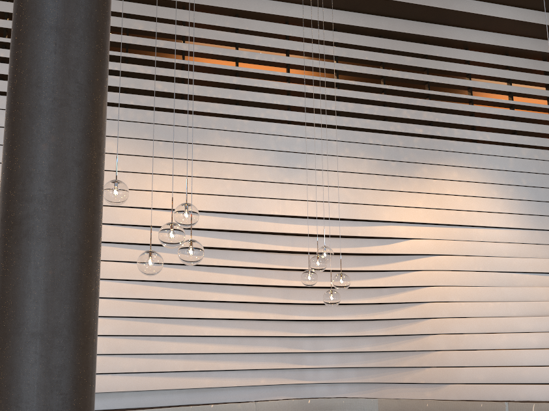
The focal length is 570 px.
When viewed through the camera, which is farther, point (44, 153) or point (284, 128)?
point (284, 128)

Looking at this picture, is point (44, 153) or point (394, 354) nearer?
point (44, 153)

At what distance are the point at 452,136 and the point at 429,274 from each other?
1726mm

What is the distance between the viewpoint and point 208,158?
6.07 metres

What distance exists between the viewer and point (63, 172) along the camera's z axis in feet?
6.96

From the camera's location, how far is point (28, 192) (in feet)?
6.80

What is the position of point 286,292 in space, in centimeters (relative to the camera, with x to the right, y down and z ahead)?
(14, 97, 632)

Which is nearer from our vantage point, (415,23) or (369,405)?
(369,405)

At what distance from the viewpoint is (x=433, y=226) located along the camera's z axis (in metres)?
6.62

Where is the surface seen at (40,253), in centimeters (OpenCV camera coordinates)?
(-82, 17, 202)

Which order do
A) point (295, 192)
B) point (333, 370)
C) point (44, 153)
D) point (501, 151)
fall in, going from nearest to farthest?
point (44, 153) → point (295, 192) → point (333, 370) → point (501, 151)

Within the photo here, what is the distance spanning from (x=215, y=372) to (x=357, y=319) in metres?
1.71

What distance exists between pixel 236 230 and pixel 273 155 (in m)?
0.93

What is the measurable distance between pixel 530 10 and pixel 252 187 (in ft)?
13.8

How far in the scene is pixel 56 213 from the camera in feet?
6.80

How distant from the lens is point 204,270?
19.5ft

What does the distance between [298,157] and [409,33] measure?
2212 millimetres

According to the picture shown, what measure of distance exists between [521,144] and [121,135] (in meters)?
4.81

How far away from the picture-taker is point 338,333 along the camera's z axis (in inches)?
257

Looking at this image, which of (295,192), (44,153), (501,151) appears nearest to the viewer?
(44,153)

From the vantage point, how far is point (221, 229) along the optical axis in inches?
236

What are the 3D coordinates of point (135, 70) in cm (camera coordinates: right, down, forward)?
(-144, -139, 611)

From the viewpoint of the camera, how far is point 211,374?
19.6ft
